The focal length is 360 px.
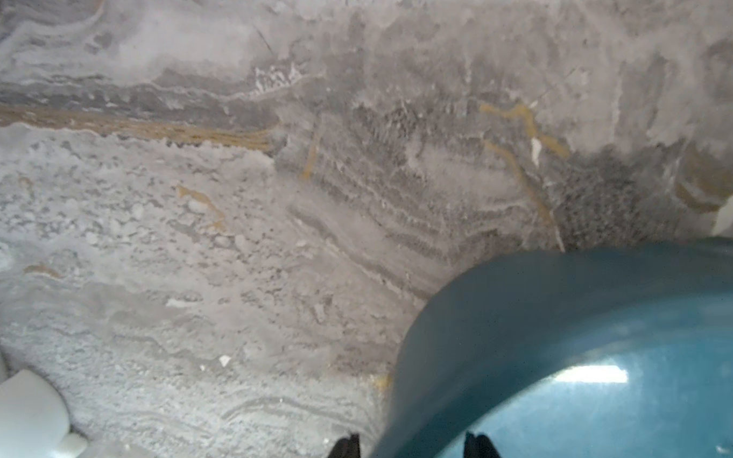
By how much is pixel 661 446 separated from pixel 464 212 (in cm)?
10.5

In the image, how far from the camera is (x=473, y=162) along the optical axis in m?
0.098

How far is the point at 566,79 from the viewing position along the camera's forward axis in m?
0.091

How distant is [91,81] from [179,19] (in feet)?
0.092

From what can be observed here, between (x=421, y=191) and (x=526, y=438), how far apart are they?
8.6 centimetres

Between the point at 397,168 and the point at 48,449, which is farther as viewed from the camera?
the point at 48,449

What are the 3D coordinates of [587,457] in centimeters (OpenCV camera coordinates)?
(7.6, 7.4, 11.3)

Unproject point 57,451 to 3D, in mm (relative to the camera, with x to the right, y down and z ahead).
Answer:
(-95, 65, 124)

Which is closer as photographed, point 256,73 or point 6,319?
point 256,73

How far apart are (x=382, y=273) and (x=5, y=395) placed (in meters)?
0.113

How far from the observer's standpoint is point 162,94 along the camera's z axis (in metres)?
0.104

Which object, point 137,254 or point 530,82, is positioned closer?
point 530,82

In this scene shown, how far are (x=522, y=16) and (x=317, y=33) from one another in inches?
2.07

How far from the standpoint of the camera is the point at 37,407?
0.398ft

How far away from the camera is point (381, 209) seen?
104 mm

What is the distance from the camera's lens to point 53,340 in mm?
123

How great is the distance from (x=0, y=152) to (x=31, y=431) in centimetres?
7.6

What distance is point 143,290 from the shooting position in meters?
0.116

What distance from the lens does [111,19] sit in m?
0.101

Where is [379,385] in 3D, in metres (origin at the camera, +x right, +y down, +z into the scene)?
(0.005, 0.047, 0.116)

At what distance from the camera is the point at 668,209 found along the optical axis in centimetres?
9.4
